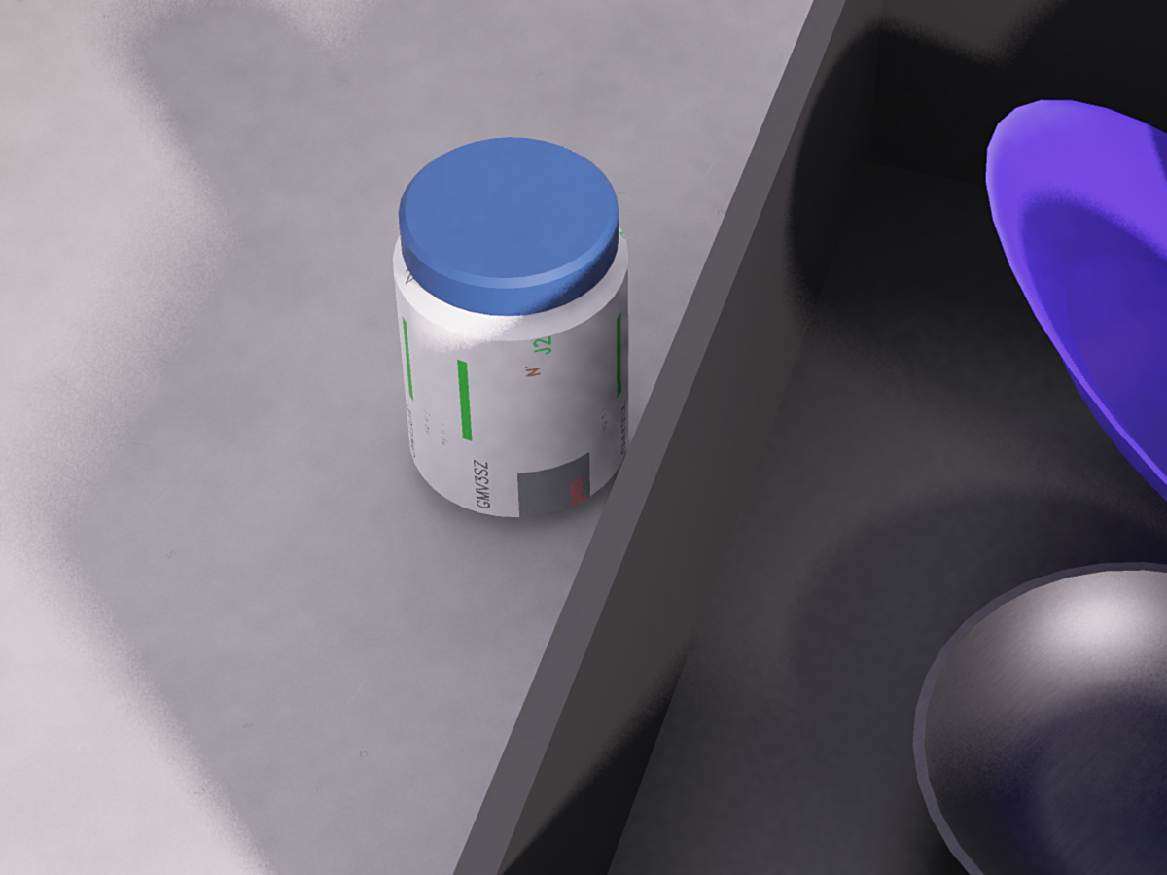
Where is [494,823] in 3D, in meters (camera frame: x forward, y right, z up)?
(0.574, -0.020, -0.086)

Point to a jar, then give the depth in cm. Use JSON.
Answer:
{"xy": [513, 326], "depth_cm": 72.7}

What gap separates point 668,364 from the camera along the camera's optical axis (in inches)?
26.31

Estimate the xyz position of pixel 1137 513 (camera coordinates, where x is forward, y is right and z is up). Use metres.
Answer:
(0.785, 0.168, -0.023)

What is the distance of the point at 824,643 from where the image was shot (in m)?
0.754

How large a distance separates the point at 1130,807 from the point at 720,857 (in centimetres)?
11.3

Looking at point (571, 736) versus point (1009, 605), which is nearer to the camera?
point (571, 736)

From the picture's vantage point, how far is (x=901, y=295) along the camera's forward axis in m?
0.850

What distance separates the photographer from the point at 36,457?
31.93 inches

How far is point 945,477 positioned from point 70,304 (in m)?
0.292

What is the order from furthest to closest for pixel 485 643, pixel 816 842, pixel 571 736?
1. pixel 485 643
2. pixel 816 842
3. pixel 571 736

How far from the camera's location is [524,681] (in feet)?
2.461

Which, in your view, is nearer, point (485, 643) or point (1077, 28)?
point (485, 643)

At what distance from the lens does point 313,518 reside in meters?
0.793

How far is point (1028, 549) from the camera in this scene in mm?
777

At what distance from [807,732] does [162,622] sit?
0.193 meters

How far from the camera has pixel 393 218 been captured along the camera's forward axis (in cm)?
88.2

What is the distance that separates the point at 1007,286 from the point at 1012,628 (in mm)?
163
